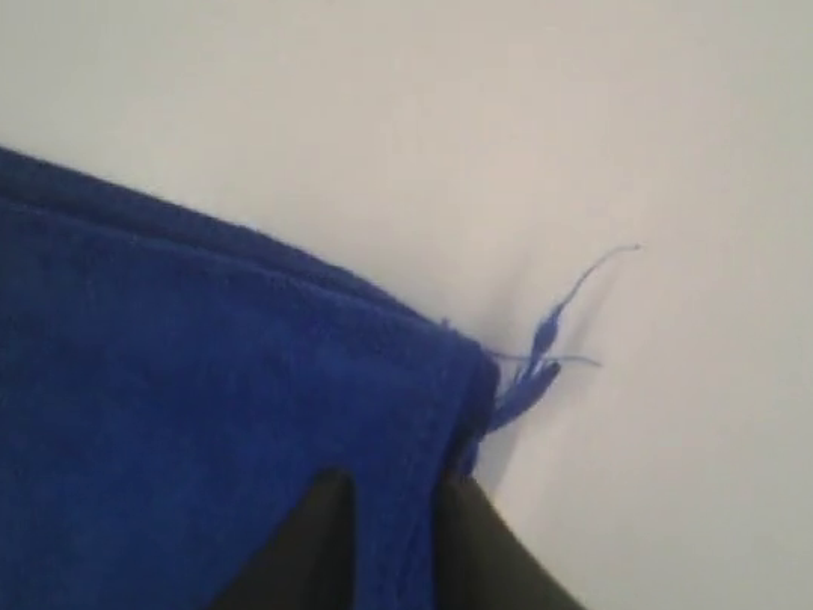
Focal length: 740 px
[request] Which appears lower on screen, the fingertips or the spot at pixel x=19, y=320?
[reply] the fingertips
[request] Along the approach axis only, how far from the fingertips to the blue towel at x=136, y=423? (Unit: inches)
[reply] 2.2 in
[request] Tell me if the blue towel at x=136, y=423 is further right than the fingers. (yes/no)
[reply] no
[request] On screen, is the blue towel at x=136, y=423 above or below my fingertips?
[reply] above
